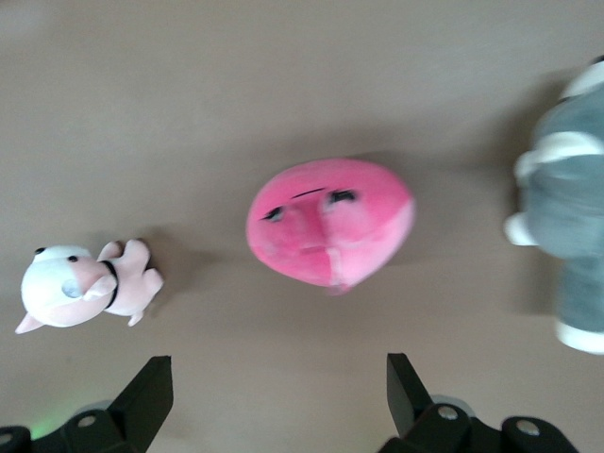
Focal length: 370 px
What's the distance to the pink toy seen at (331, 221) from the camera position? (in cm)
31.5 centimeters
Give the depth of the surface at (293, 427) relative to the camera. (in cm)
64.3 centimeters
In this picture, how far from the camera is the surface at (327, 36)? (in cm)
43.0 centimeters
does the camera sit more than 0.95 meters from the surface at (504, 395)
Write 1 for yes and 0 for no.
0
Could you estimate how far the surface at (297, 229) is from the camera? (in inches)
13.5 inches
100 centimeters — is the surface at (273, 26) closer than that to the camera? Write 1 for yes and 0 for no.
1
